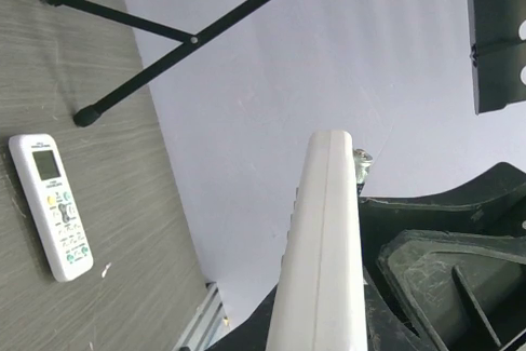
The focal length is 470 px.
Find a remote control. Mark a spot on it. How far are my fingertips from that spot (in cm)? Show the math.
Where the fingertips would meet: pixel (319, 290), depth ≈ 14.9 cm
Remote control: pixel (35, 152), depth ≈ 40.2 cm
Forward = object depth - fingertip depth = 40.2 - 14.9 = 25.3 cm
Right of the fingertips ≈ -25.3 cm
Down from the fingertips ≈ -8.8 cm
Distance = √(forward² + right² + down²) = √(25.3² + (-25.3)² + (-8.8)²) = 36.8 cm
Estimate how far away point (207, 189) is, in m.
0.803
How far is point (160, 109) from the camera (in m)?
0.760
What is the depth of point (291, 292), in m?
0.085
